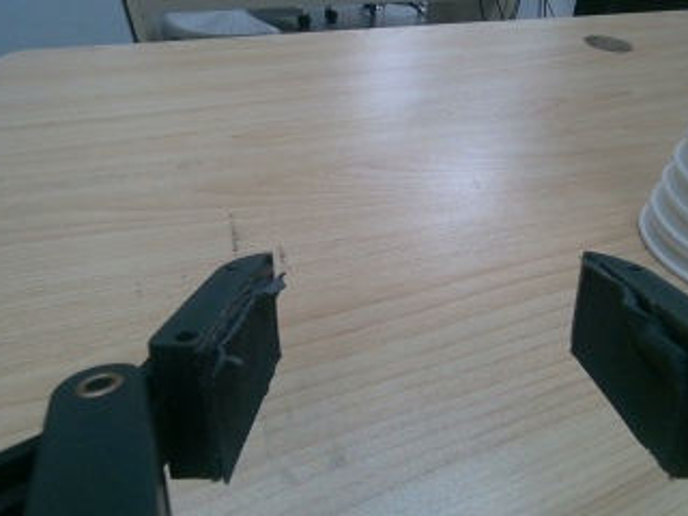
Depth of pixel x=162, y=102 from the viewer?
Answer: 341 millimetres.
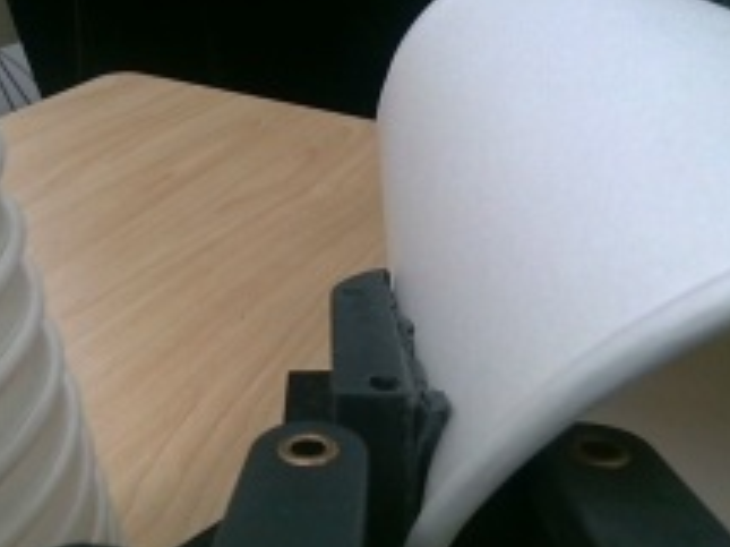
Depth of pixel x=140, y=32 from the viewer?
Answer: 1439 millimetres.
